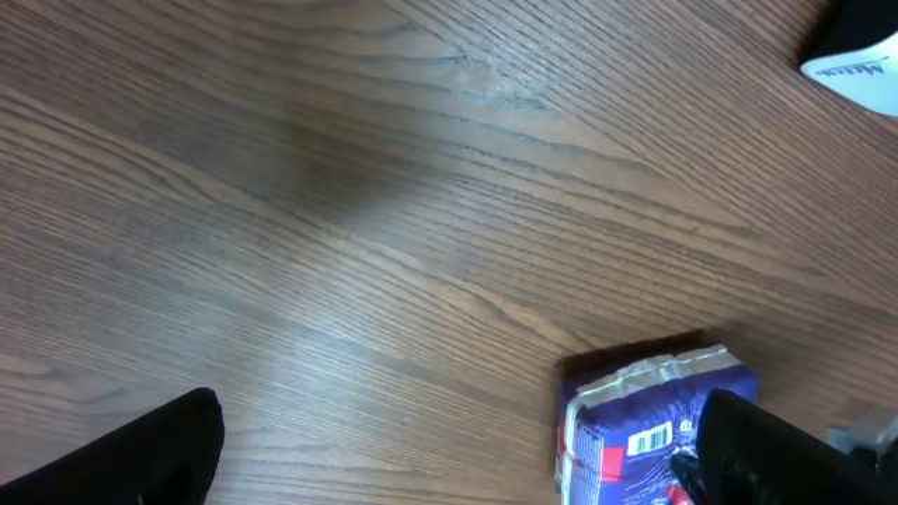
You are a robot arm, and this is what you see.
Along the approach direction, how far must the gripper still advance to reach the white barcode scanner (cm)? Around 19 cm
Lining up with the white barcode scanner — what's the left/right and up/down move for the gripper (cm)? Right: 21 cm, up: 6 cm
